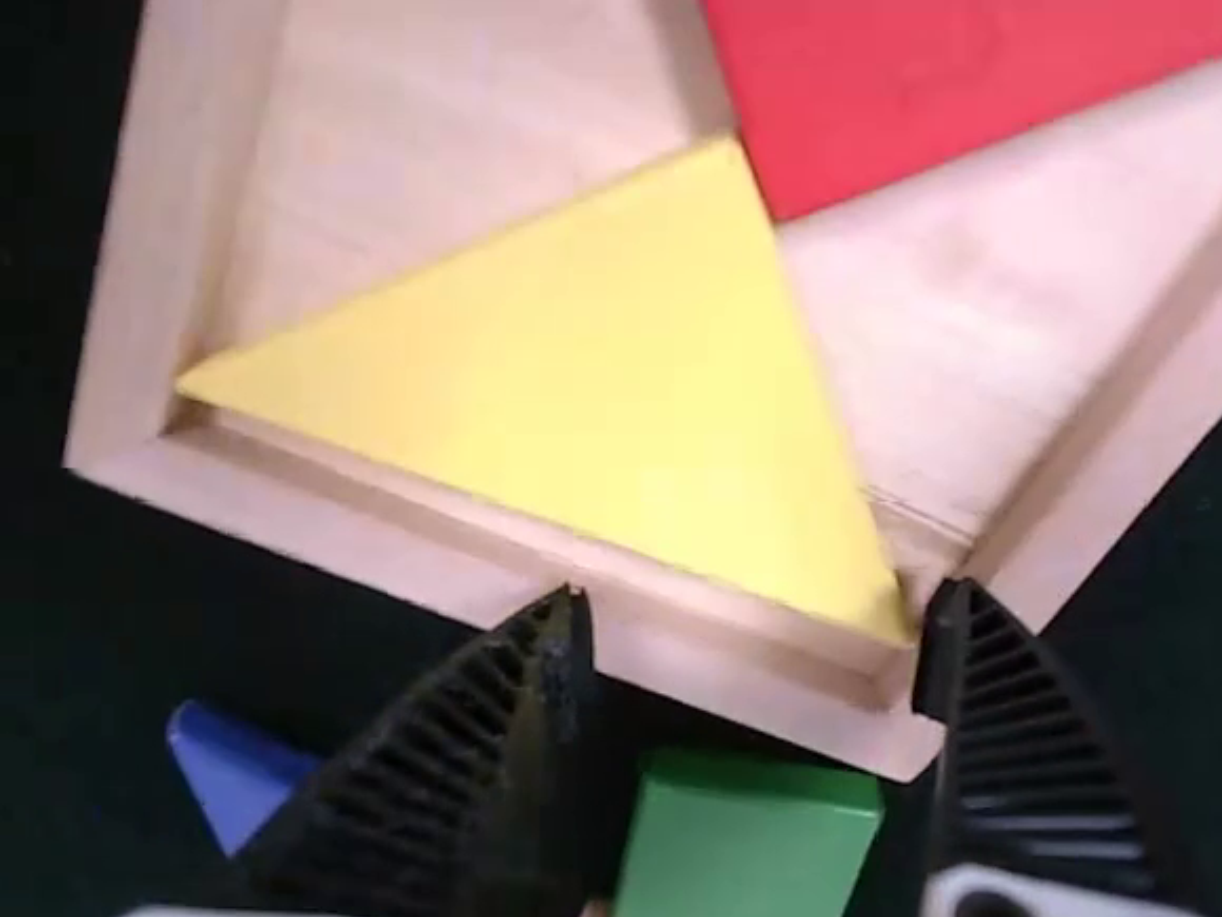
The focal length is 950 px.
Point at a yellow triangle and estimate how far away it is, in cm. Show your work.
Pixel: (601, 369)
Endpoints: (540, 514), (664, 160)
Apparent size = sqrt((664 - 540)**2 + (514 - 160)**2) = 375 px
Physical size ~ 4.9 cm
Depth = focal length * physical size / apparent size = 950 * 4.9 / 375 = 12.4 cm
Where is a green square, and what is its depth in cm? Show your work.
Pixel: (746, 850)
Endpoints: (628, 841), (858, 873)
Apparent size = sqrt((858 - 628)**2 + (873 - 841)**2) = 232 px
Physical size ~ 3.6 cm
Depth = focal length * physical size / apparent size = 950 * 3.6 / 232 = 14.7 cm
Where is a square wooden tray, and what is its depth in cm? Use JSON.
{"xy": [1041, 313], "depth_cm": 11.8}
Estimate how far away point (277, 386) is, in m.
0.121
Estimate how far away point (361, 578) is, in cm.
13.3
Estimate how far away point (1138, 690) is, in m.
0.143
